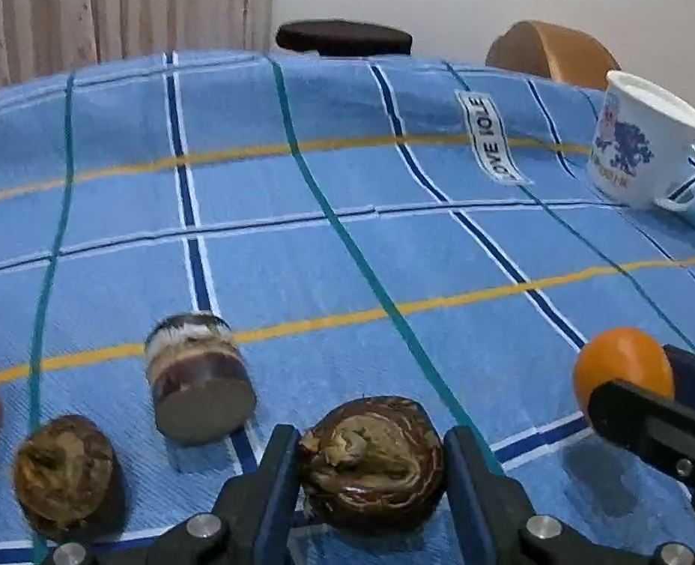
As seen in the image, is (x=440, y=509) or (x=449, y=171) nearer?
(x=440, y=509)

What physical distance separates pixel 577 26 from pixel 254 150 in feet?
8.15

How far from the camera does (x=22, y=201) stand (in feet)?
0.80

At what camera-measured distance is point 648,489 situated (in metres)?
0.14

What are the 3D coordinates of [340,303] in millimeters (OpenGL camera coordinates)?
(-3, -9, -203)

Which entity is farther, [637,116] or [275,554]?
[637,116]

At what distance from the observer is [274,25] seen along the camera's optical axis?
225.6cm

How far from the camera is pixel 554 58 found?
112.8 centimetres

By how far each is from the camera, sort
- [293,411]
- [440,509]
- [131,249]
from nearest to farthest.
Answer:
[440,509] < [293,411] < [131,249]

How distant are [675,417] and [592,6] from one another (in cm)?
265.0

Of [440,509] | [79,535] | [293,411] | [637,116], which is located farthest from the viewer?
[637,116]

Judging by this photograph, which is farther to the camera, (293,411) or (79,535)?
(293,411)

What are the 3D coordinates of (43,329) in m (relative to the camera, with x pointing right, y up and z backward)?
(-0.136, -0.018, -0.172)

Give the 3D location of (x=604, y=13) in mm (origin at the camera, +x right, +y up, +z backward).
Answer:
(1344, 1491, -1887)

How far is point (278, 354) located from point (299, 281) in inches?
1.76

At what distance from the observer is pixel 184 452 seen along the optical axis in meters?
0.14

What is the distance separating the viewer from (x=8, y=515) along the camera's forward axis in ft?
0.36

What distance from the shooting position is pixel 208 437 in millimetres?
142

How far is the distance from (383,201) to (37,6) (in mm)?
1267

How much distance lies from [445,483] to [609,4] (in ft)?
8.90

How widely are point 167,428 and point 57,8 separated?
136.7cm

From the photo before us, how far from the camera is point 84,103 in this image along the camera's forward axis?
273 mm

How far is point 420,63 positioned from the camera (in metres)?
0.35
